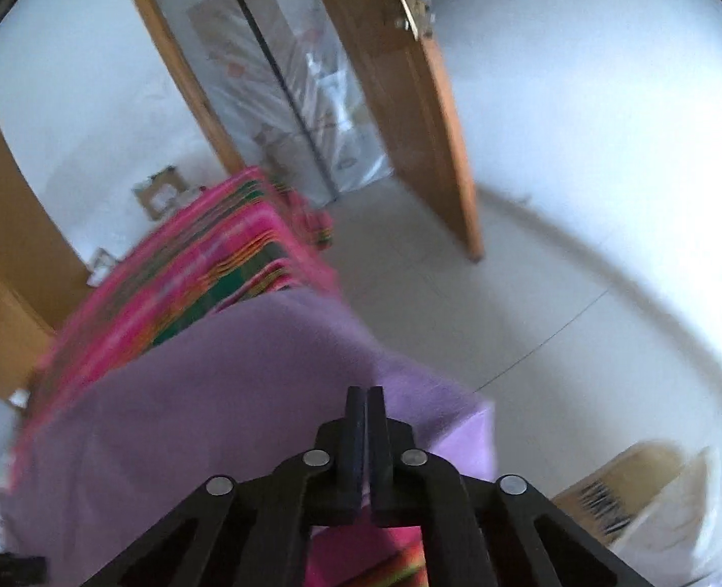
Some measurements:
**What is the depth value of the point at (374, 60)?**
44.7in.

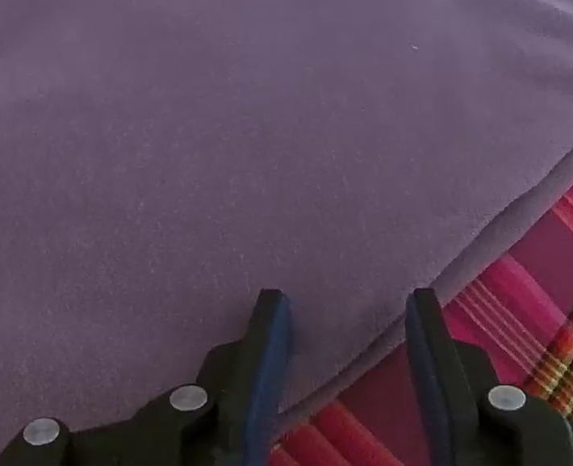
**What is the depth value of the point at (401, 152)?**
6.6in.

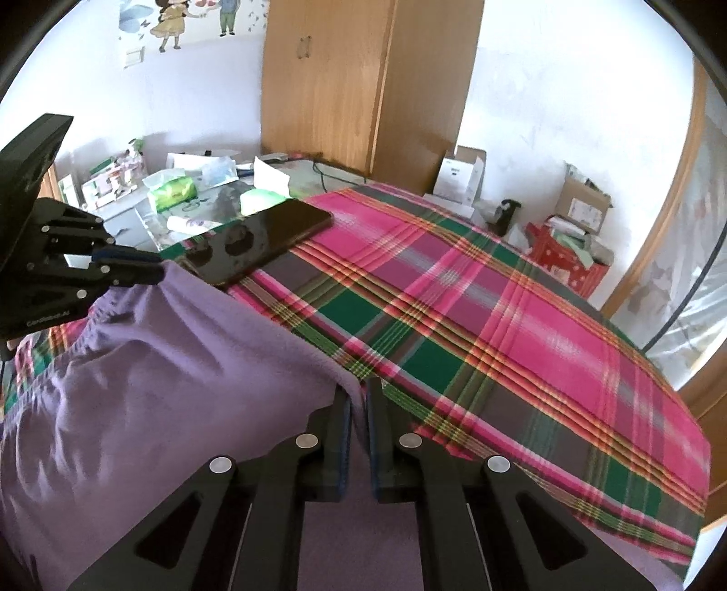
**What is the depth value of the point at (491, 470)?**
2.3in.

